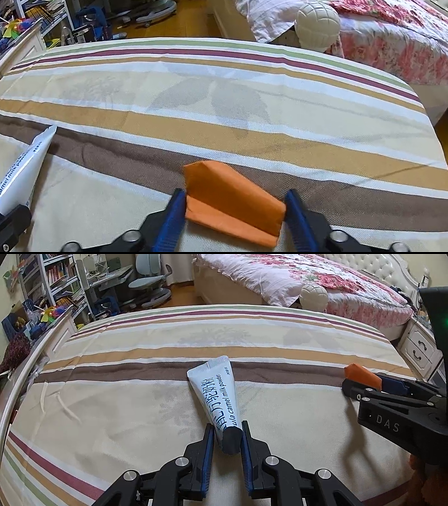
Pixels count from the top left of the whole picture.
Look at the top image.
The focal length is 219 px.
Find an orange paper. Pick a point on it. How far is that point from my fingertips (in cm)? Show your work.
Where the fingertips would meet: pixel (238, 200), depth ≈ 12.9 cm
Orange paper: pixel (232, 201), depth ≈ 10.8 cm
Forward = object depth - fingertip depth = 10.8 - 12.9 = -2.1 cm
Right of the fingertips ≈ -0.3 cm
Down from the fingertips ≈ -0.5 cm
Total distance = sqrt(forward^2 + right^2 + down^2) = sqrt((-2.1)^2 + (-0.3)^2 + (-0.5)^2) = 2.2 cm
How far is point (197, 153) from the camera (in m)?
0.143
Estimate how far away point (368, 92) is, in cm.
19.3
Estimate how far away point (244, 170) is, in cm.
13.5
